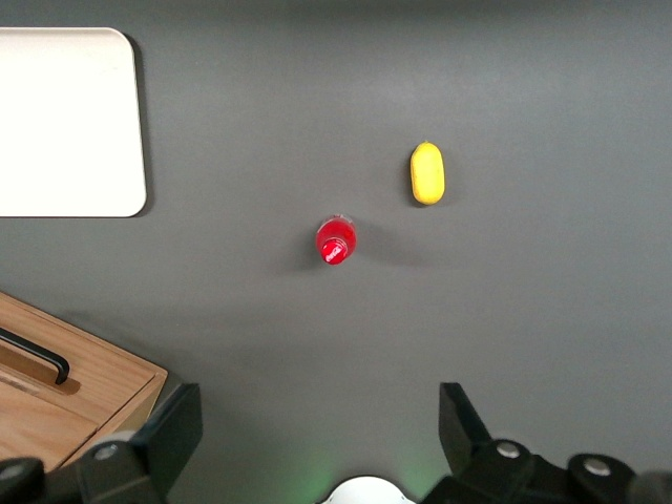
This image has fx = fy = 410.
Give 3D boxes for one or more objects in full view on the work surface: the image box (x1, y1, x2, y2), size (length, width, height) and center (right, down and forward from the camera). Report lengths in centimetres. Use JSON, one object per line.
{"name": "red bottle", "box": [316, 214, 357, 266], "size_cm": [5.2, 4.6, 14.4], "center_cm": [0.2, -2.2, 55.3]}

